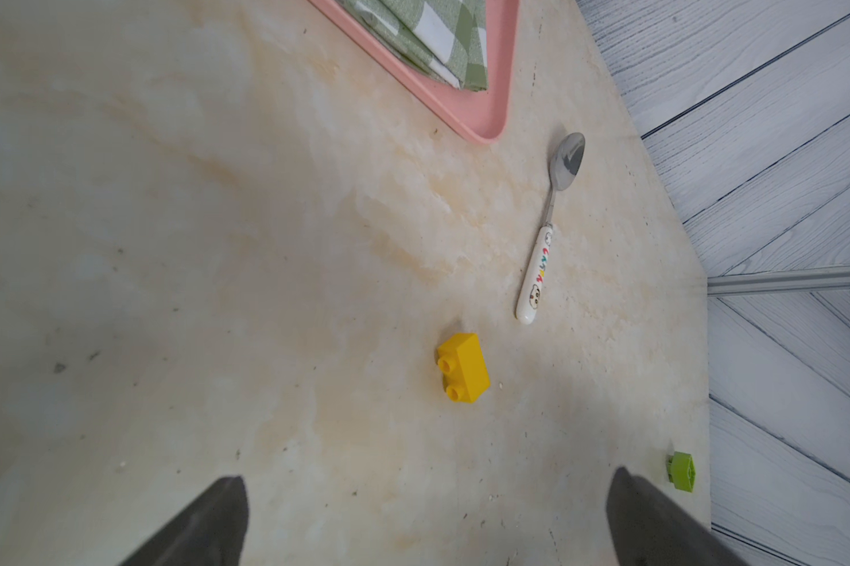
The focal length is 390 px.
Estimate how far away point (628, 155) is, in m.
0.50
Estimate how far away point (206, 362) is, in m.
0.14
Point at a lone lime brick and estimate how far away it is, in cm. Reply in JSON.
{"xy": [683, 471], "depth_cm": 49.3}
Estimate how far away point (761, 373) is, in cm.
70.5
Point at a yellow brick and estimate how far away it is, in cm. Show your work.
Position in the image: (465, 368)
Edge pixels: (443, 374), (484, 362)
Span in pixels = √((484 - 443)² + (374 - 362)²) = 43 px
Physical span ≈ 2.5 cm
Distance = focal length · physical span / span in pixels = 390 · 2.5 / 43 = 22.7 cm
